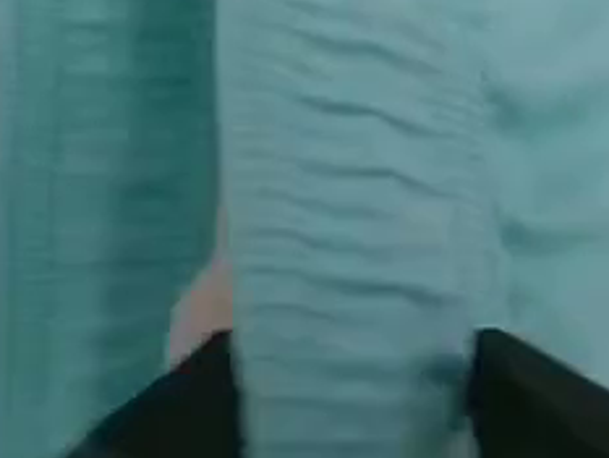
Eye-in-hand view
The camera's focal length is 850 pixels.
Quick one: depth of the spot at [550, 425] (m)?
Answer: Roughly 0.081 m.
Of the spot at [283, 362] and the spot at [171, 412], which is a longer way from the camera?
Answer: The spot at [283, 362].
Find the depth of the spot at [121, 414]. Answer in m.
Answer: Roughly 0.080 m.
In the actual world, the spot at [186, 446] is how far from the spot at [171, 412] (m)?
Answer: Roughly 0.007 m.
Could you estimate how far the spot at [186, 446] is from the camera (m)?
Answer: Roughly 0.073 m.
